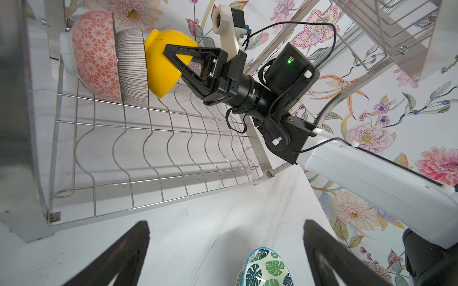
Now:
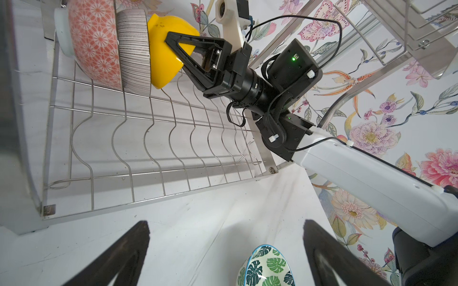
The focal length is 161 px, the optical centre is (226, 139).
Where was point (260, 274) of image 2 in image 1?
[259, 277]
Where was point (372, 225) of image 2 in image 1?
[373, 226]
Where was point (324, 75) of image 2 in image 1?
[318, 79]
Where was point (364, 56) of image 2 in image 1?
[356, 60]
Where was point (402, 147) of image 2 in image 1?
[398, 147]
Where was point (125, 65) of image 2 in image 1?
[124, 80]
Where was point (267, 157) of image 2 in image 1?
[264, 161]
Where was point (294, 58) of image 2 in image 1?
moved
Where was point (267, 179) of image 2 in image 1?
[265, 183]
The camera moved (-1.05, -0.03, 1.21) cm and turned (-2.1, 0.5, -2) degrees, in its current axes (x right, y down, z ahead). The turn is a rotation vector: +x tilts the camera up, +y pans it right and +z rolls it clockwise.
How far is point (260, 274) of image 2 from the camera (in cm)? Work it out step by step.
In image 1: (259, 277)
Lens distortion: small, but non-square pixels can throw off triangulation
Depth by eye ≈ 28.5 cm
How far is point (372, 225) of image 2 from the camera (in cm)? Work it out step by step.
In image 1: (373, 226)
Lens distortion: small, but non-square pixels can throw off triangulation
Depth by eye ≈ 53.9 cm
